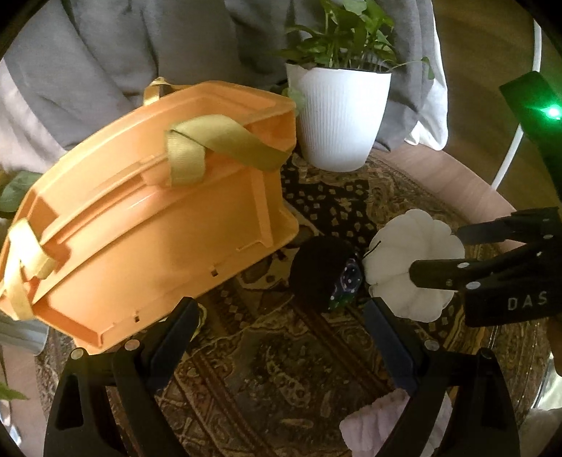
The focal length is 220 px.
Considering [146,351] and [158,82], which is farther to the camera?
[158,82]

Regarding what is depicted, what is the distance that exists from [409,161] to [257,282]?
0.329m

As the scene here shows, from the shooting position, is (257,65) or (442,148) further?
(442,148)

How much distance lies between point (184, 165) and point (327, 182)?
22.4 cm

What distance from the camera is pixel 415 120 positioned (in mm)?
312

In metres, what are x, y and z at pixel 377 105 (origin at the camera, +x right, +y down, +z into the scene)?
(0.120, -0.155, 0.229)

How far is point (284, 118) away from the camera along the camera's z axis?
0.131 meters

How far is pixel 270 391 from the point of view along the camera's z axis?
14.3 cm

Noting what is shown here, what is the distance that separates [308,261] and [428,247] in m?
0.099

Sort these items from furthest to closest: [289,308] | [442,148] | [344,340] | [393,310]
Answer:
[442,148], [289,308], [344,340], [393,310]

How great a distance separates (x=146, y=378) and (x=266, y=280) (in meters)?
0.160

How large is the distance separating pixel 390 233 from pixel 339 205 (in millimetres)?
108

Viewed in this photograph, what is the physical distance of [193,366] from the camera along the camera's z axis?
0.156 m

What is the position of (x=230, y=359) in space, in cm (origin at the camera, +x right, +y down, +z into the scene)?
(-4.4, 11.0, 16.1)

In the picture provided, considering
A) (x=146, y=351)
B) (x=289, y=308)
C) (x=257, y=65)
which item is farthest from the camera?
(x=257, y=65)

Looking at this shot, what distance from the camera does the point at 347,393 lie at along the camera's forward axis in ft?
0.447

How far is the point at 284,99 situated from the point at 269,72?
287 mm

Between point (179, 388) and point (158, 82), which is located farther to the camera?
point (158, 82)

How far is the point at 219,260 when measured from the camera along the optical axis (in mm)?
205

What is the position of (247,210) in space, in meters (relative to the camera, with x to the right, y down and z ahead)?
(-0.028, -0.015, 0.182)

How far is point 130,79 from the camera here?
0.639 ft

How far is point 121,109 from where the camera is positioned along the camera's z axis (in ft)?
0.682

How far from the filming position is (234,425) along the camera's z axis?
122mm
